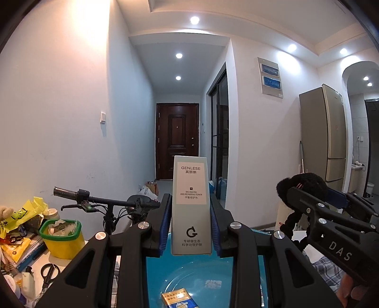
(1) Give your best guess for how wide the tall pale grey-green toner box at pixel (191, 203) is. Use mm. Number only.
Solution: 27
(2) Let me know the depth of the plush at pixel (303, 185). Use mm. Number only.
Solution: 112
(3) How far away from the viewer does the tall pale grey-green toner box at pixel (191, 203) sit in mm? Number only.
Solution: 99
